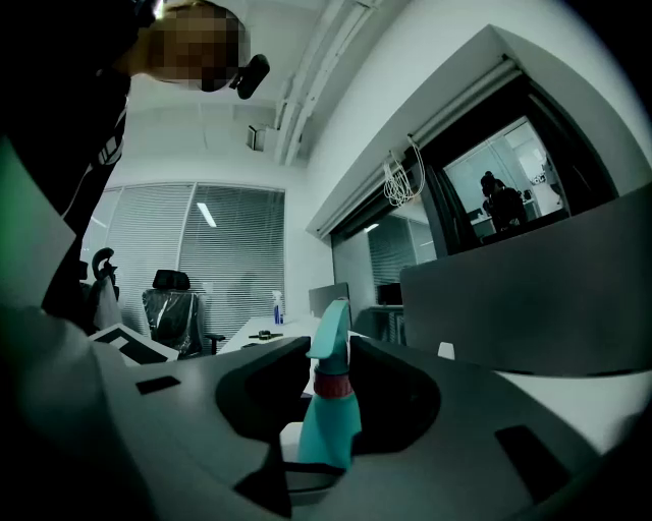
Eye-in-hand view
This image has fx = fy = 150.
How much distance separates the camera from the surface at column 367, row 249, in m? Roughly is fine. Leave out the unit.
1.99
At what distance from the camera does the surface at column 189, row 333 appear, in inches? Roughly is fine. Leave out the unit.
40
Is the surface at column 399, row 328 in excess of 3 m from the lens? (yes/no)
No.
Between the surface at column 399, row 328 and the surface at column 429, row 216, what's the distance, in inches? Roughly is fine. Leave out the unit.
49
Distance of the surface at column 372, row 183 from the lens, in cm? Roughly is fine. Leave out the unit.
100
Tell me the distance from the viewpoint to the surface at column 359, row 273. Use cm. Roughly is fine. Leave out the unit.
193
